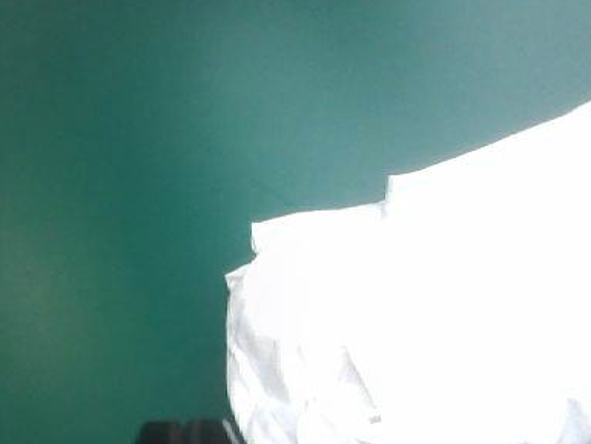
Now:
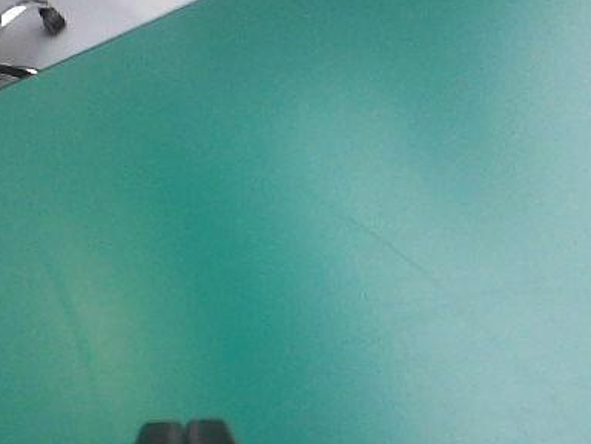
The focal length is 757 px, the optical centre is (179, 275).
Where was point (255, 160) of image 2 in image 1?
[153, 127]
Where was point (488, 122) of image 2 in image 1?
[390, 76]
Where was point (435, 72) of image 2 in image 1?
[333, 25]
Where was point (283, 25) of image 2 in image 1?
out of view
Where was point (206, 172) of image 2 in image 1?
[102, 143]
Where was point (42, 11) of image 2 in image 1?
out of view
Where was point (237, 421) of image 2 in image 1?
[147, 409]
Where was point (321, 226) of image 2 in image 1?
[224, 196]
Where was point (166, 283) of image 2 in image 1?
[66, 266]
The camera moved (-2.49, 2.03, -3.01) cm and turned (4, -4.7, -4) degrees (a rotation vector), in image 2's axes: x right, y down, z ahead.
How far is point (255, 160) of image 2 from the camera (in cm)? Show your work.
Same point in image 1: (153, 127)
Lens distortion: small
Corrected for the turn = (153, 127) rotated by (-4, 4.7, 4) degrees = (224, 182)
Disparity in x = 224 - 255 = -31 px
Pixels from centre = 224 - 179 = 45 px
Depth = (focal length × move right - pixels from centre × move ahead) / disparity = (757 × (-2.49) - 45 × (-3.01)) / (-31) = (-1884.93 - (-135.45)) / (-31) = -1749.48 / (-31) = 56.4 cm
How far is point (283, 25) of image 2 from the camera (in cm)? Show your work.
Same point in image 1: out of view, so can't triangulate
Depth by eye ≈ 59.8 cm
